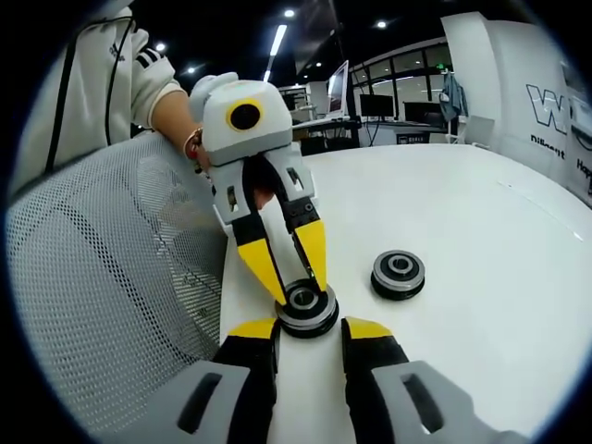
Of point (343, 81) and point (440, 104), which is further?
point (440, 104)

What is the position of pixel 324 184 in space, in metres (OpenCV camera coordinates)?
(0.039, -0.081, 0.361)

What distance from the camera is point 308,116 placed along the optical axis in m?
3.819

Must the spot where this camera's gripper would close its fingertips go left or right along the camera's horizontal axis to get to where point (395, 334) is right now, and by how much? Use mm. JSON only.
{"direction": "right", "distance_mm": 57}

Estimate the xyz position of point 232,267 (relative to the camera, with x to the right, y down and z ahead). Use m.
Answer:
(-0.074, 0.042, 0.193)

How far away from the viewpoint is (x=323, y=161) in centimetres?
52.7

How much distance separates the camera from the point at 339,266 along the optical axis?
6.78 inches

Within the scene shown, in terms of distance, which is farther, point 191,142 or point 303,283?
point 191,142

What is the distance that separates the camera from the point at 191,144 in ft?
0.655

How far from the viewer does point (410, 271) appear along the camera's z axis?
12.6 cm

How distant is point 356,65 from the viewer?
3.360 metres

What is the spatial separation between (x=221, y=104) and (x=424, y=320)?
21.1cm

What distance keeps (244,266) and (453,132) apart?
107.62 inches

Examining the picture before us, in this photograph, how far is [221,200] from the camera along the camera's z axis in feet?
0.473

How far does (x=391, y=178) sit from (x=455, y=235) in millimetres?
197

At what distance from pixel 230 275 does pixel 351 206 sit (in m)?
0.182

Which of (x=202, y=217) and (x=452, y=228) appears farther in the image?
(x=202, y=217)

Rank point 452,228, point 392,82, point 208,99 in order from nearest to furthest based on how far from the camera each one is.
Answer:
point 208,99
point 452,228
point 392,82

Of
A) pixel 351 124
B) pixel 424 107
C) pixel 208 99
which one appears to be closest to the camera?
pixel 208 99

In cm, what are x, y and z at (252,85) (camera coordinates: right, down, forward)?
(-3.8, -10.7, 11.6)

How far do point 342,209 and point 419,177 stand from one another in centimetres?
21.2

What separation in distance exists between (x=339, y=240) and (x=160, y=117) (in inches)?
13.22

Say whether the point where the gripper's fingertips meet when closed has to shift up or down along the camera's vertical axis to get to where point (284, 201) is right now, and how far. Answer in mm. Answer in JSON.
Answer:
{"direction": "up", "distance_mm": 82}

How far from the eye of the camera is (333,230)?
22.3cm

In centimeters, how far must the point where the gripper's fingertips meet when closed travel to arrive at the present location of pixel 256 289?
5.9

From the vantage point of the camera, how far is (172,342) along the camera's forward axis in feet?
0.348

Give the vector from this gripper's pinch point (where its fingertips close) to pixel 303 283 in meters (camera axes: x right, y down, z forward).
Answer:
(-0.004, -0.022, 0.009)
